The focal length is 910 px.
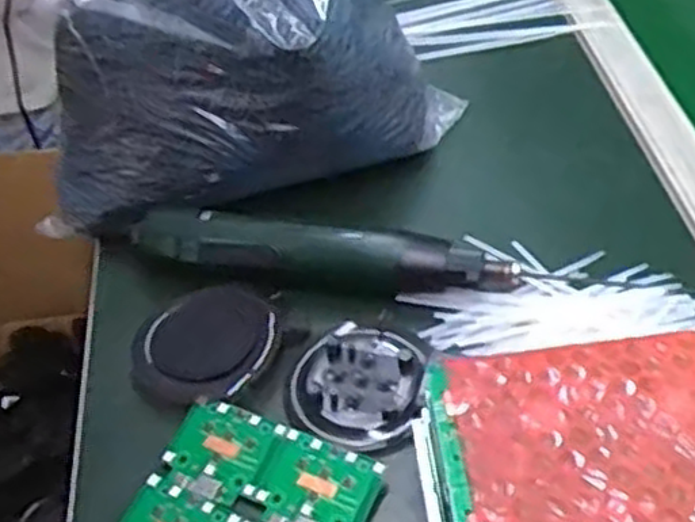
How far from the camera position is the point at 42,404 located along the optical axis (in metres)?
1.03

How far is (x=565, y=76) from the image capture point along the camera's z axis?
759 millimetres

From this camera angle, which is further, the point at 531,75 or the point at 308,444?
the point at 531,75

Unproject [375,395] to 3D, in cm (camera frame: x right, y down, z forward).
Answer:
(1.6, 7.8, 52.7)

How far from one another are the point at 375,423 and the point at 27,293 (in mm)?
837

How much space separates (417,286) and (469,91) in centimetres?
21.1

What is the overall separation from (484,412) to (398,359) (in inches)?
6.59

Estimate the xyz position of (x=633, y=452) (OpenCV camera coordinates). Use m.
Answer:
(0.114, 0.076, 0.364)

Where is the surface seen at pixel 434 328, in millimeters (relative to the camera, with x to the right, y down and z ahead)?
(53, 41, 556)

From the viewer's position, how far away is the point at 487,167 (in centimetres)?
72.7

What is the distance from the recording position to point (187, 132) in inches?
22.93

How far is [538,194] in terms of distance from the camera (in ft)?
2.49

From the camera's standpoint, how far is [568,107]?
75.4cm

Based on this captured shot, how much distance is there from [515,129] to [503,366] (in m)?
0.38

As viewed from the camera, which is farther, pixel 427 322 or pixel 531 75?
pixel 531 75

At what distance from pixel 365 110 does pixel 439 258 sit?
13.0cm

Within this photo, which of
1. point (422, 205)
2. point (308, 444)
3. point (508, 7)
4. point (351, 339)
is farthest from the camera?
point (508, 7)

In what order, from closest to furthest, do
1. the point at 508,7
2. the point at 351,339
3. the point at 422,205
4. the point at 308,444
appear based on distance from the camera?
the point at 308,444, the point at 351,339, the point at 422,205, the point at 508,7

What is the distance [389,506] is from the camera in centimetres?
48.6

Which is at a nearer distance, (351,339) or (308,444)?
(308,444)

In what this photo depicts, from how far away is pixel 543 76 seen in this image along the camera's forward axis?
753mm

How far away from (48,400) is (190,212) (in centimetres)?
53.8

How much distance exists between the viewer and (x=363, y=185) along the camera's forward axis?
672 millimetres
